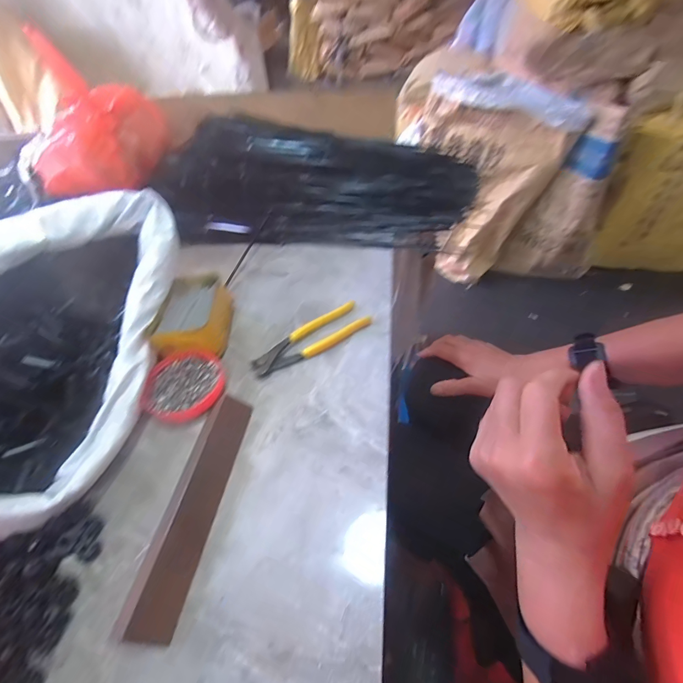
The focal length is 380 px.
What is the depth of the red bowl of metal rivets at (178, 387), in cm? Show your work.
Opposite edges: (144, 387), (224, 387)
Actual span across the line of sight: about 9.5 cm
Apparent span = 224 - 144 = 80 px
Distance from the camera = focal length * actual span / apparent span = 380 * 9.5 / 80 = 45.1 cm
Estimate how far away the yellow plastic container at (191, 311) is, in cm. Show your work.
Opposite edges: (213, 273), (213, 354)
Actual span across the line of sight: about 10.7 cm
Apparent span = 354 - 273 = 81 px
Distance from the camera = focal length * actual span / apparent span = 380 * 10.7 / 81 = 50.2 cm
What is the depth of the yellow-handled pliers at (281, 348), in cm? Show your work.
Opposite edges: (257, 377), (367, 316)
Actual span across the line of sight: about 16.3 cm
Apparent span = sqrt((367 - 257)^2 + (377 - 316)^2) = 126 px
Distance from the camera = focal length * actual span / apparent span = 380 * 16.3 / 126 = 49.2 cm
